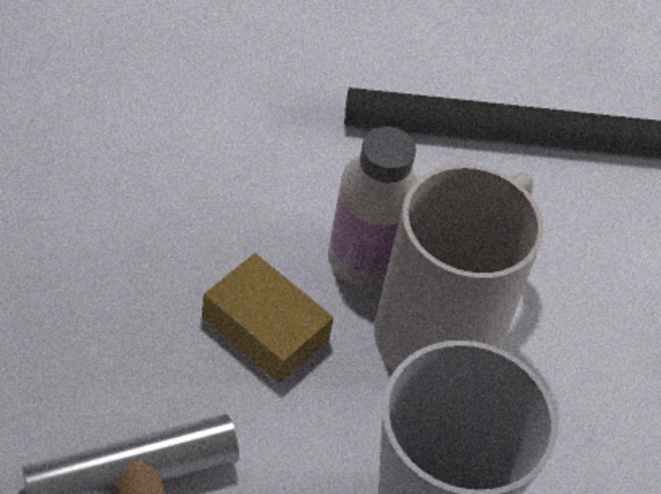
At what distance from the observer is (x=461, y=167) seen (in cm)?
80.0

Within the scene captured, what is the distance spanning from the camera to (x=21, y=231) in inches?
34.64

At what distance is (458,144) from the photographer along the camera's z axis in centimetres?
95.9

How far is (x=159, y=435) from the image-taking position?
782 millimetres

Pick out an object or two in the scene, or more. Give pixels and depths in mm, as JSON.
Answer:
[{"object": "cup", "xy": [458, 441], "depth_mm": 787}, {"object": "mug", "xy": [466, 238], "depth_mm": 849}]

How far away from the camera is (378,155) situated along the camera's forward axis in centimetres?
81.0

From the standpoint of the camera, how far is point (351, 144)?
94.9 cm

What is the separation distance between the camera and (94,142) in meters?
0.926
